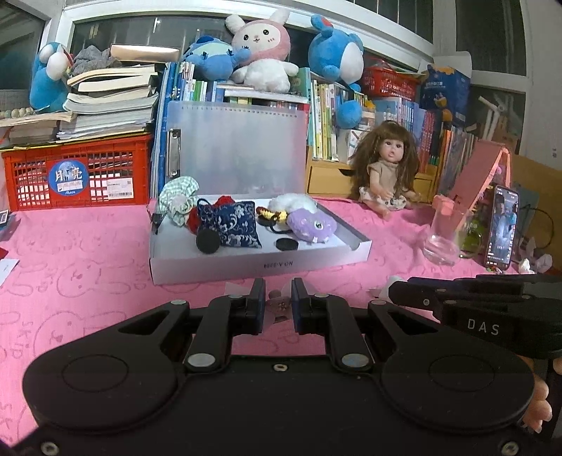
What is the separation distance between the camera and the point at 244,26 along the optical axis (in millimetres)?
573

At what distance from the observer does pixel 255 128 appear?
0.555 meters

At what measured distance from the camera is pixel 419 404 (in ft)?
0.130

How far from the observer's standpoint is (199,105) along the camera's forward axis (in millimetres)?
487

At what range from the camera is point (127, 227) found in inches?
15.33

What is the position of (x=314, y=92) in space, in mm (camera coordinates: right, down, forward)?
(91, -345, 641)

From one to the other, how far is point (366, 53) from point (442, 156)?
45.1cm

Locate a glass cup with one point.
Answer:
(443, 235)

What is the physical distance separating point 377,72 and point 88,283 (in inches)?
34.54

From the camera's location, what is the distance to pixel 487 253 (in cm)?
39.6

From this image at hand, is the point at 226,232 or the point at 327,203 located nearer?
the point at 226,232

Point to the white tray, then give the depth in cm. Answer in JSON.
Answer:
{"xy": [260, 263], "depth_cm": 30.8}

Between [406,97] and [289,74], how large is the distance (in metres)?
0.427

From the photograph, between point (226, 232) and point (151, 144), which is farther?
point (151, 144)

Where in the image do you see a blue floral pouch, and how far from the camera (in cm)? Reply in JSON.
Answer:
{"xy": [232, 225], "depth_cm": 37.2}

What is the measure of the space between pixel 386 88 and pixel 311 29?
0.307 m

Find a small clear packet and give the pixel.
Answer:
[278,304]

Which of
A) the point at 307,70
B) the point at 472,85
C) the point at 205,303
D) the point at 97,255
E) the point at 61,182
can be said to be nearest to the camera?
the point at 205,303

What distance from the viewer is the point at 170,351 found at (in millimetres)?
68

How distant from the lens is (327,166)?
26.13 inches

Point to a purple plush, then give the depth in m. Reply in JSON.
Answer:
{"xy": [311, 226], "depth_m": 0.403}

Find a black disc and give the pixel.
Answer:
(287, 244)

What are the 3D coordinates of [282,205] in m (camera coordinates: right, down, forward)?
(0.005, -0.029, 0.481)
